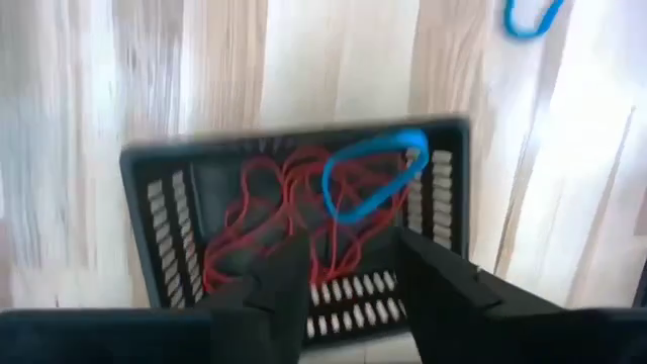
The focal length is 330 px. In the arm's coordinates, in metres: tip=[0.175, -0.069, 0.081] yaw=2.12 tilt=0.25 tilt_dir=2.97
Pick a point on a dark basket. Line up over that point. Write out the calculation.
Dark basket: at (142, 218)
Spot straight below the gripper: (317, 191)
Error right in the image ≈ -0.083 m
Error up in the image ≈ 0.000 m
Image right, in the arm's axes = (cos(yaw), sin(yaw)) = (cos(2.12), sin(2.12)) = (-0.522, 0.853)
Image up, in the arm's axes = (-sin(yaw), cos(yaw)) = (-0.853, -0.522)
Move = error right * image right + error up * image up = -0.083 * (-0.522, 0.853) + 0.000 * (-0.853, -0.522) = (0.043, -0.071) m
New position = tip + move = (0.175, -0.069) + (0.043, -0.071) = (0.218, -0.140) m
Distance to move = sqrt(0.043^2 + (-0.071)^2) = 0.083 m
Lined up to begin with (within 0.02 m)? 0.083 >= 0.02, so no
